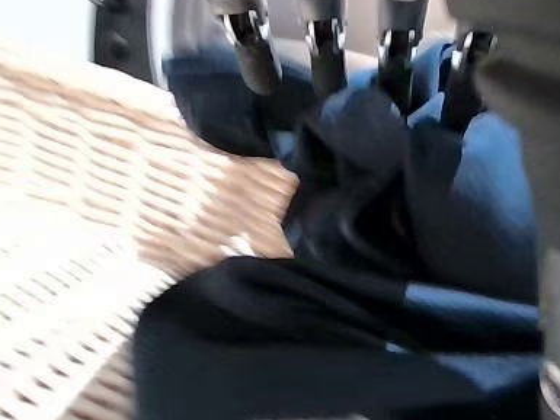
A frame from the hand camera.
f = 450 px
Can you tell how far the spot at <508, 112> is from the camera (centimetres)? Around 5.7 centimetres.
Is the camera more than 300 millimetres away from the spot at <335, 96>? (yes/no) No.
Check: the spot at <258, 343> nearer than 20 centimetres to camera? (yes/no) Yes.
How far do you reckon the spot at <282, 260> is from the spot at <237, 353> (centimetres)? Around 2.7 centimetres.
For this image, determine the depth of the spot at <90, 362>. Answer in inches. Around 5.7 inches.
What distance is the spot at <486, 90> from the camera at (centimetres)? Around 6.0 centimetres.
